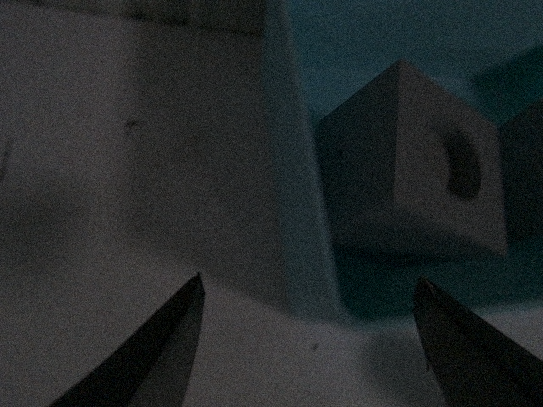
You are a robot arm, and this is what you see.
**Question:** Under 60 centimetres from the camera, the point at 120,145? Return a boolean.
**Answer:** True

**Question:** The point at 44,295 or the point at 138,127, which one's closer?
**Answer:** The point at 44,295

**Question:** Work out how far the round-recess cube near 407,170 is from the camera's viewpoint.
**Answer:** 18.1 centimetres

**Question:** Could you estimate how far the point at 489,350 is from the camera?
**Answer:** 7.1 centimetres

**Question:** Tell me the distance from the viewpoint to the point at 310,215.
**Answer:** 16.3 centimetres

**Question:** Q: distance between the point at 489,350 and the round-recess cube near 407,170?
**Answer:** 12.4 centimetres

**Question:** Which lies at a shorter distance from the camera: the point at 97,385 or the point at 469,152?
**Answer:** The point at 97,385

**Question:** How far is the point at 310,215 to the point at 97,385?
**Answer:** 11.7 centimetres

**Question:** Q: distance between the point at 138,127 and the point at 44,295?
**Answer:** 13.5 centimetres

